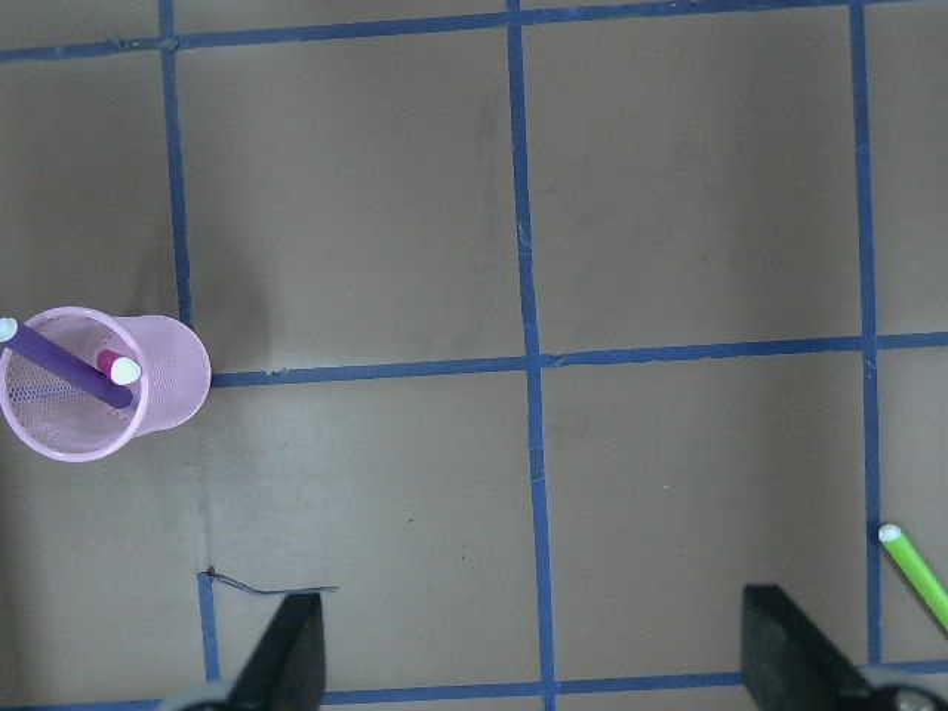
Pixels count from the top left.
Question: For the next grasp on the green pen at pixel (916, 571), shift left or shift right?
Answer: right

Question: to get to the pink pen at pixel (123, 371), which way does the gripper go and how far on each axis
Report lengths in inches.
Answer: 8.6 in to the left, 0.9 in up, 9.6 in forward

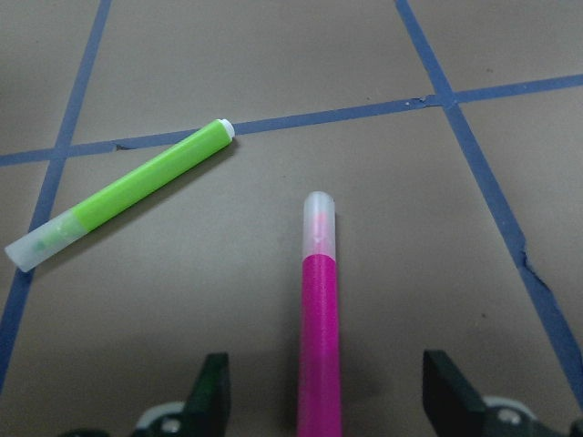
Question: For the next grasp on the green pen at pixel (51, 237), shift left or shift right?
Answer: left

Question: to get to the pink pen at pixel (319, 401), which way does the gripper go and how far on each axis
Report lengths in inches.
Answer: 0.1 in to the left, 0.4 in down, 0.2 in back

